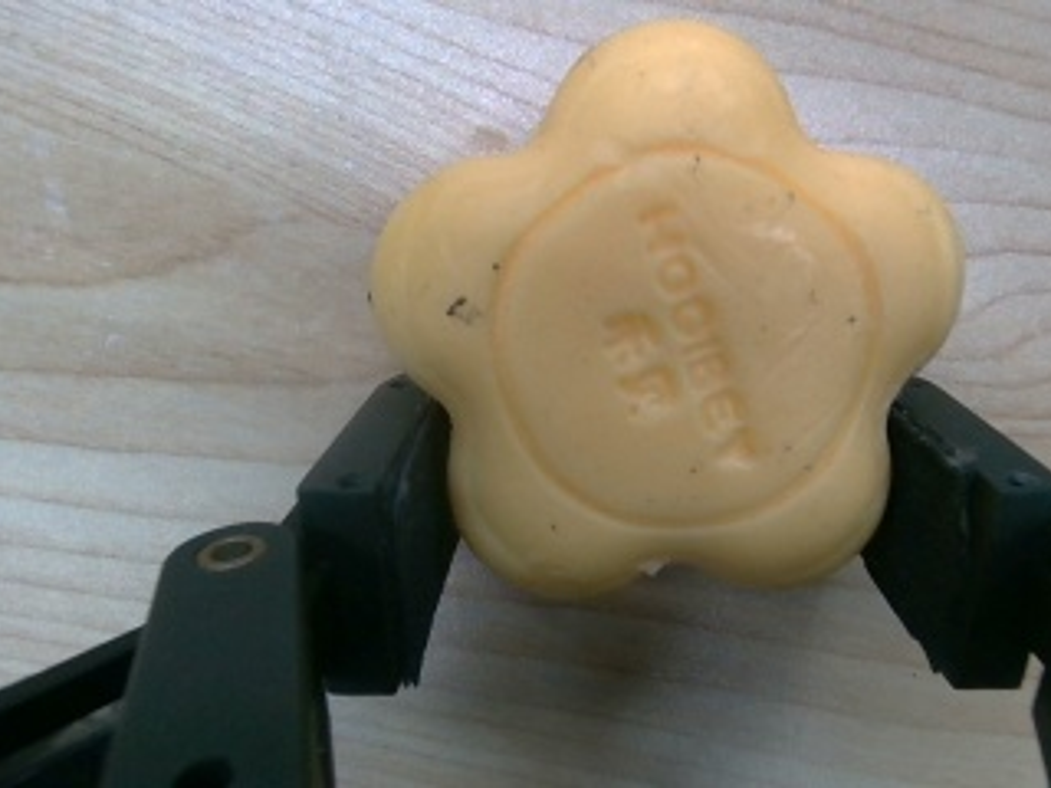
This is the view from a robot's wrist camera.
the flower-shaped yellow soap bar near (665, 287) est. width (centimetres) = 5.5
